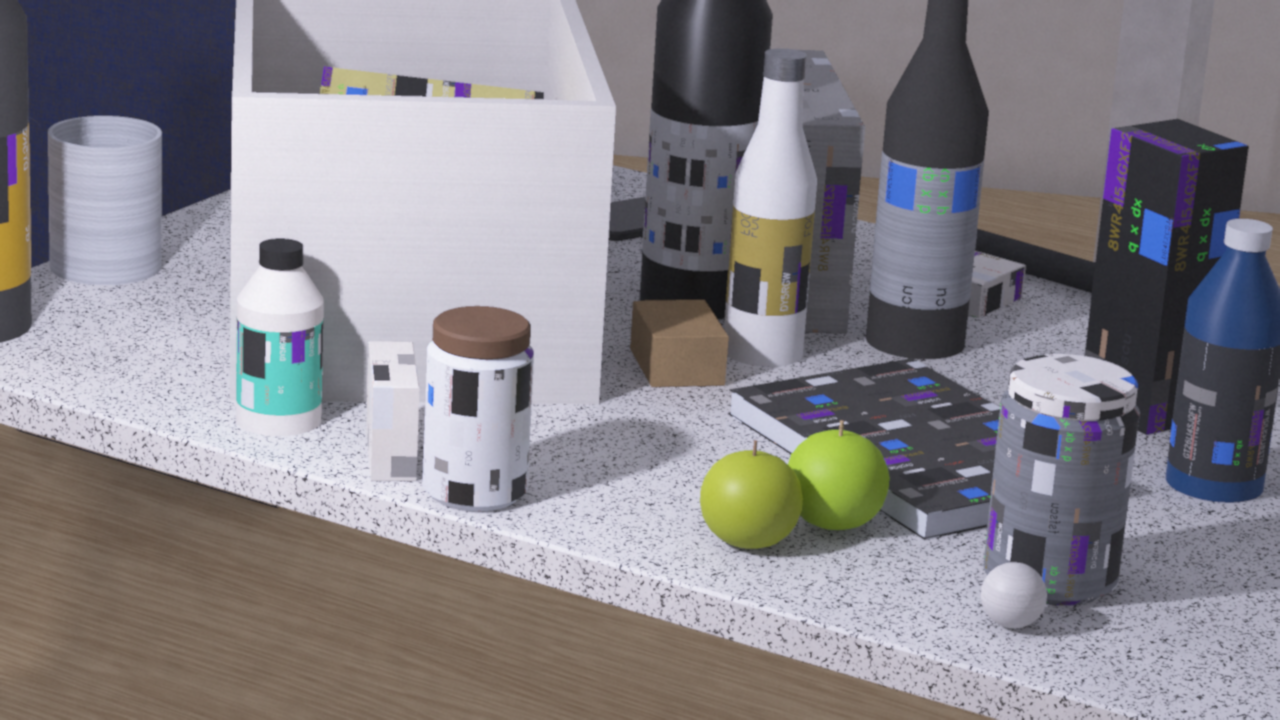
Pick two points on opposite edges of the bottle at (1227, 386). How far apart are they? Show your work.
Physical span ≈ 19.3 cm
Opposite edges: (1212, 501), (1249, 219)
Span in the image = √((1249 − 1212)² + (501 − 219)²) = 284 px
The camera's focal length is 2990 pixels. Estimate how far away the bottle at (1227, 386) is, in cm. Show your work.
Distance from the camera = focal length × physical span / span in the image = 2990 × 19.3 / 284 = 203.2 cm
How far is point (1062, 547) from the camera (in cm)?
183.2
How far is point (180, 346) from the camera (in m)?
2.18
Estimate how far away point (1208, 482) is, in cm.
201.8
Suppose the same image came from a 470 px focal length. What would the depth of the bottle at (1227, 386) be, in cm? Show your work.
Distance from the camera = focal length × physical span / span in the image = 470 × 19.3 / 284 = 31.9 cm
